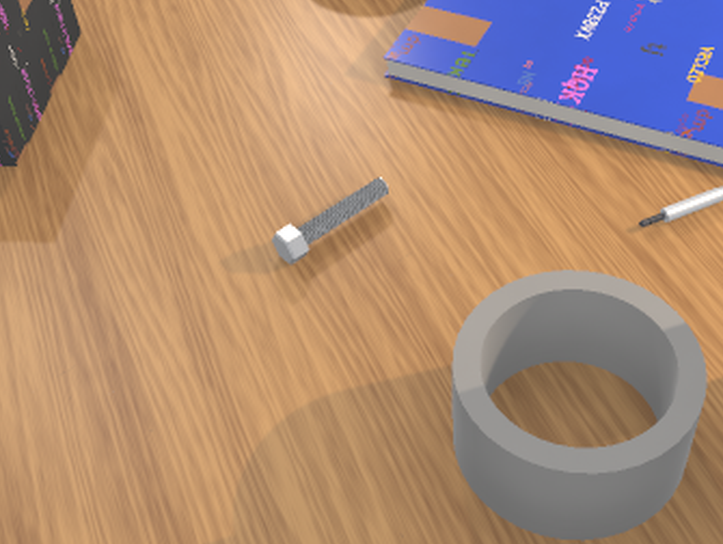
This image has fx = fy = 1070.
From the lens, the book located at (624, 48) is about 59.5 cm away.
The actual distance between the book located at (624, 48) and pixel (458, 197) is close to 14.3 cm.
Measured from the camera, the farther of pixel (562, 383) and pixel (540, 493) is pixel (562, 383).
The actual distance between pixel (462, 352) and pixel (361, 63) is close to 26.0 cm.
